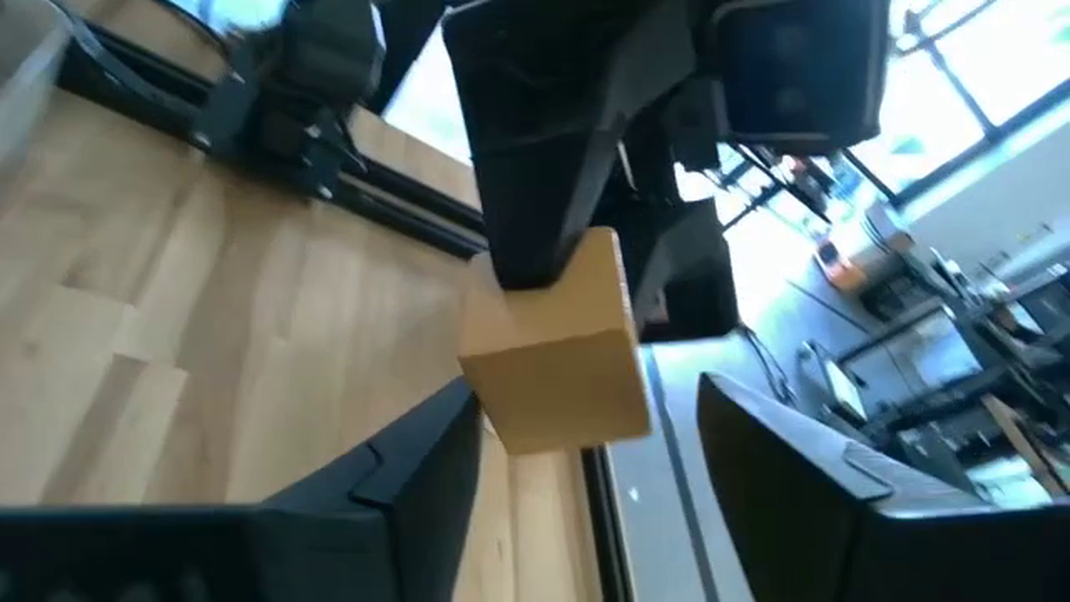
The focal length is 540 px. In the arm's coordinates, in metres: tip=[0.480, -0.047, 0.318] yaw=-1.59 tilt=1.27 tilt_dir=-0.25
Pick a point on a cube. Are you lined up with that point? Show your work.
Cube: pixel (560, 348)
Going straight down, the gripper lands at: (598, 393)
Offset right in the picture: about -0.016 m
Offset up in the picture: about -0.003 m
Picture right, in the arm's axes = (cos(yaw), sin(yaw)) = (cos(-1.59), sin(-1.59)) = (-0.019, -1.000)
Picture up, in the arm's axes = (-sin(yaw), cos(yaw)) = (1.000, -0.019)
Move = offset right * picture right + offset up * picture up = -0.016 * (-0.019, -1.000) + (-0.003) * (1.000, -0.019) = (-0.003, 0.016) m
New position = tip + move = (0.480, -0.047) + (-0.003, 0.016) = (0.477, -0.031) m
Length of the move = sqrt((-0.003)^2 + 0.016^2) = 0.016 m
Lined up (within 0.02 m)? 0.016 < 0.02, so yes
